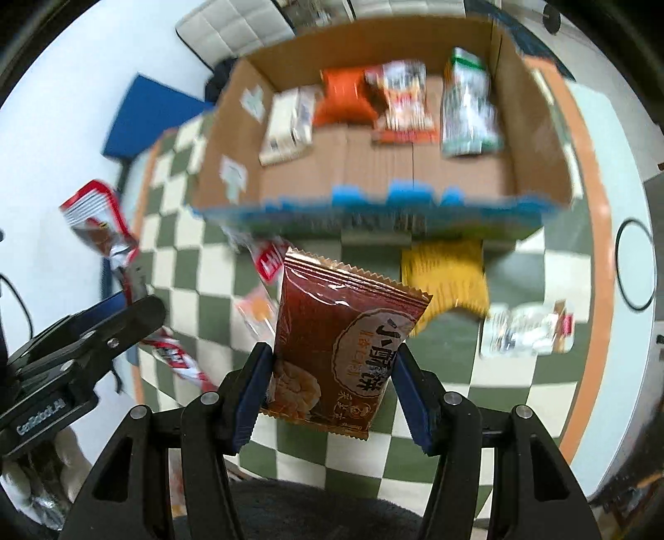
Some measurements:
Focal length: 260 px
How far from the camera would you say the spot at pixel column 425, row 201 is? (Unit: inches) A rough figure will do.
Looks like 7 inches.
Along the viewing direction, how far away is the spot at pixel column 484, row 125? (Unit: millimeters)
Looks like 235 millimeters.
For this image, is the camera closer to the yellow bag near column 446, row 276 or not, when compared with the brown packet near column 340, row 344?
No
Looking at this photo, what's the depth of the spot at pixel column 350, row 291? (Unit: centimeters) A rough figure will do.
It's about 10 centimeters away.
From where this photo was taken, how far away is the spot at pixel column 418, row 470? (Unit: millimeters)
279 millimeters from the camera.
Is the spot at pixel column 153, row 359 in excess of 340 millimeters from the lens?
Yes
